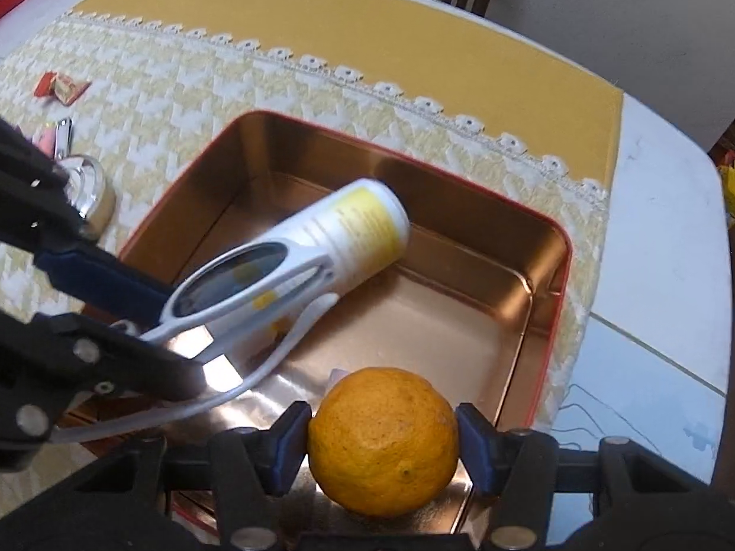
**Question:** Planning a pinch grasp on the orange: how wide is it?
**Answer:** 4 cm

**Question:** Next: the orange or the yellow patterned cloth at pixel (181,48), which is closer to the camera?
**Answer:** the orange

